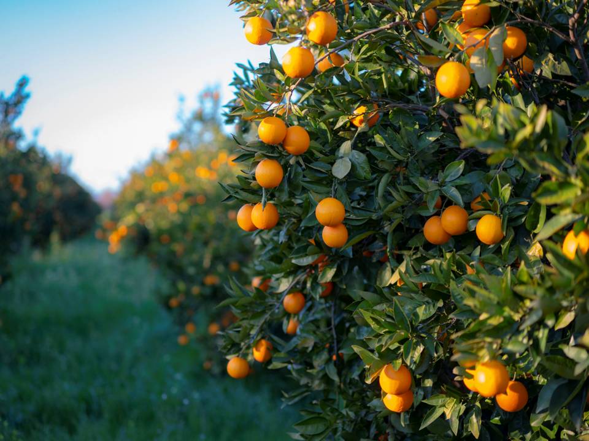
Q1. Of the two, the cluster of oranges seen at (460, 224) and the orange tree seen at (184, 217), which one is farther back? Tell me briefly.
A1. The orange tree is the farther one.

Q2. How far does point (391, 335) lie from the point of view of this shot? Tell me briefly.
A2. Approximately 161 centimeters.

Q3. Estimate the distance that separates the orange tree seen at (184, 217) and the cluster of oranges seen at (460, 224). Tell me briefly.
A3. Looks like 309 centimeters.

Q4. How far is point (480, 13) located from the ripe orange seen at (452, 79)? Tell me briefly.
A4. My estimate is 23 centimeters.

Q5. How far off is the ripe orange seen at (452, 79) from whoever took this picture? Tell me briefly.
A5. 152 centimeters.

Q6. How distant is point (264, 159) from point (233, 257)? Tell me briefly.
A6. It's about 241 centimeters.

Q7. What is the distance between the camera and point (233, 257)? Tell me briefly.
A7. Maybe 407 centimeters.

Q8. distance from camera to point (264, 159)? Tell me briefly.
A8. Depth: 170 centimeters.

